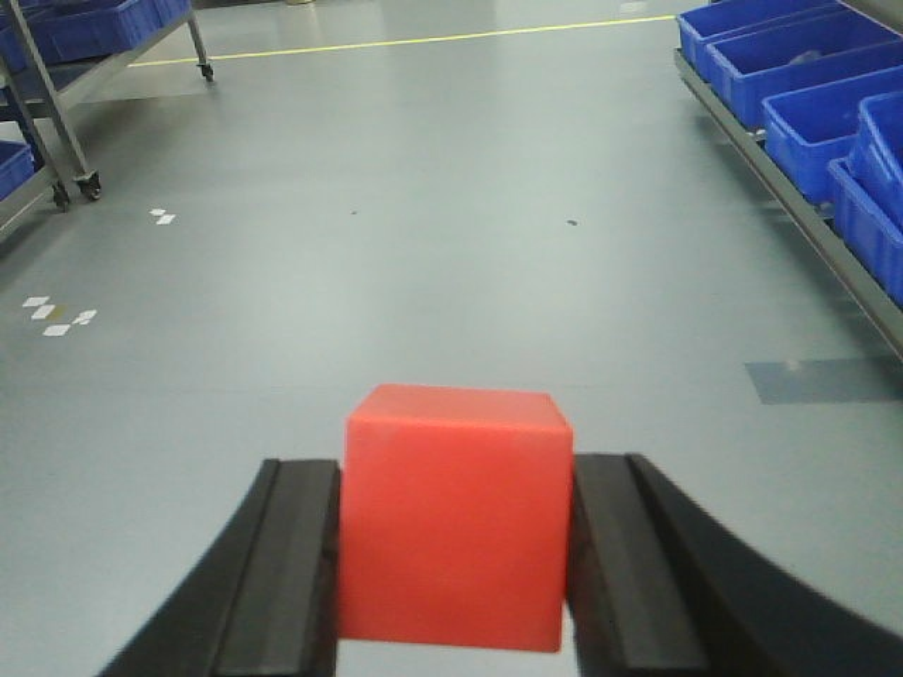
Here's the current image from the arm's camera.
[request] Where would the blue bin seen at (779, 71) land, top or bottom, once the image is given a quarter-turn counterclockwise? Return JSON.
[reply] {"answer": "top"}
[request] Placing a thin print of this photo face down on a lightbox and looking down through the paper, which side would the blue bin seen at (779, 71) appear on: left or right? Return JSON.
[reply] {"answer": "left"}
